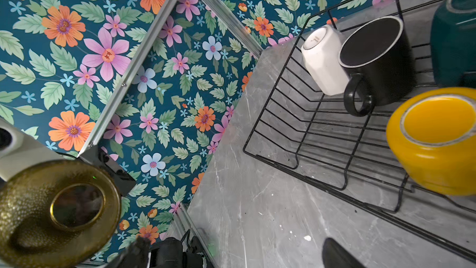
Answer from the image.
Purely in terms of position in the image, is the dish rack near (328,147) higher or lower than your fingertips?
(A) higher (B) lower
A
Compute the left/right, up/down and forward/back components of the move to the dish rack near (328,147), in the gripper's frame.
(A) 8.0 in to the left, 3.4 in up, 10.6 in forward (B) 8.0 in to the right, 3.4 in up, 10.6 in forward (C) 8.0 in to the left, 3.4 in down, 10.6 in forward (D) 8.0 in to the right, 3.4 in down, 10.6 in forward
D
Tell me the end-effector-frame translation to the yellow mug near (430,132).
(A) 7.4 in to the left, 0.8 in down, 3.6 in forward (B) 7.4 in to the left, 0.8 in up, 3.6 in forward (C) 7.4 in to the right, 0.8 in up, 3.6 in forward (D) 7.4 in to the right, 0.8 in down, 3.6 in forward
C
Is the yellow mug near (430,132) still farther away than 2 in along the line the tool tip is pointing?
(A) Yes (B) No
A
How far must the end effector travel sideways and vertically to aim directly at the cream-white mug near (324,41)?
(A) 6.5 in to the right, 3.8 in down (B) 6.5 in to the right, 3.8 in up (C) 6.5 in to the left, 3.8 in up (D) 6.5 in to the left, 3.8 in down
B
